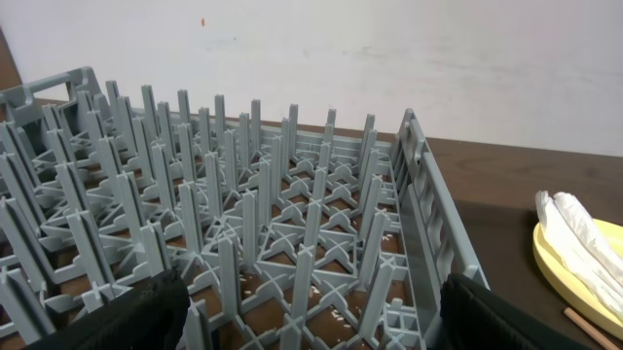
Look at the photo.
Are the parallel jaws to the right of the yellow plate at 566,283?
[a] No
[b] Yes
-> [a] No
To reach the yellow plate at 566,283, which way would the dish rack at 271,239 need to slide across the image, right or left?
[a] left
[b] right
-> [b] right
Would a 140 millimeters advance along the gripper axis leave the fingertips short of the level of the dish rack at 271,239?
[a] No
[b] Yes
-> [b] Yes
